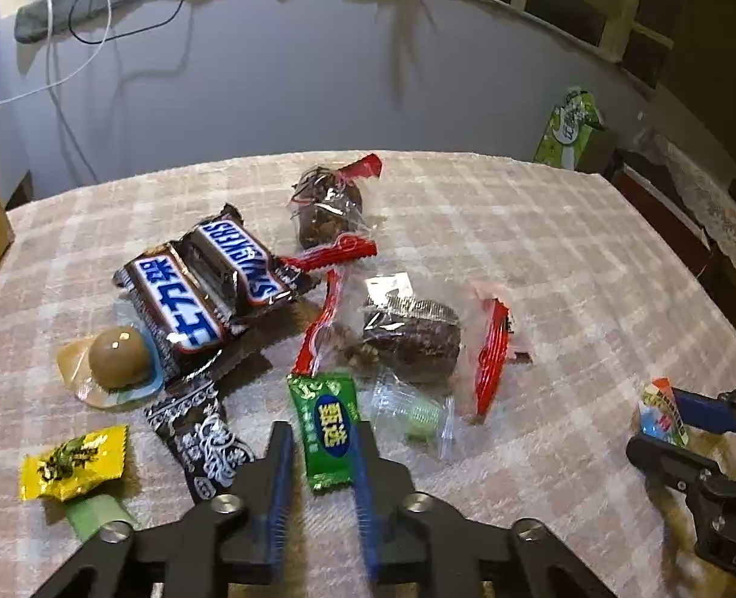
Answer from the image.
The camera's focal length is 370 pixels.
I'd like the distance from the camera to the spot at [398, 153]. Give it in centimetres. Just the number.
29.5
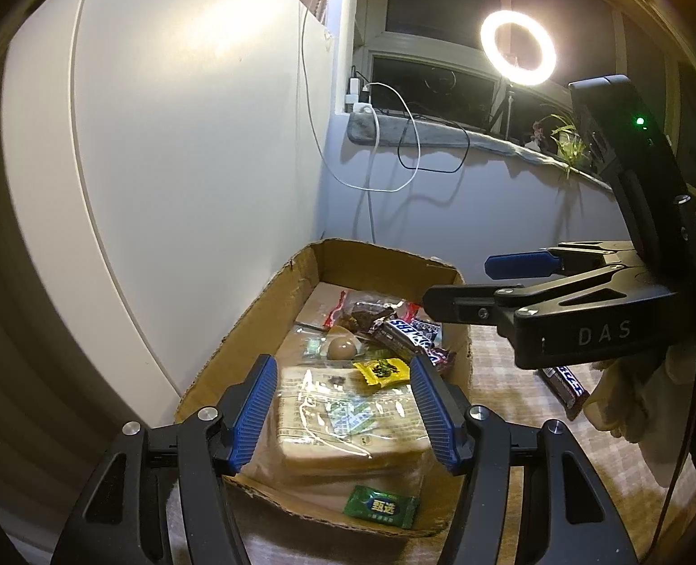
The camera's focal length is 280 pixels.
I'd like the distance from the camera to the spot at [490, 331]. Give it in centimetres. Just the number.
29.5
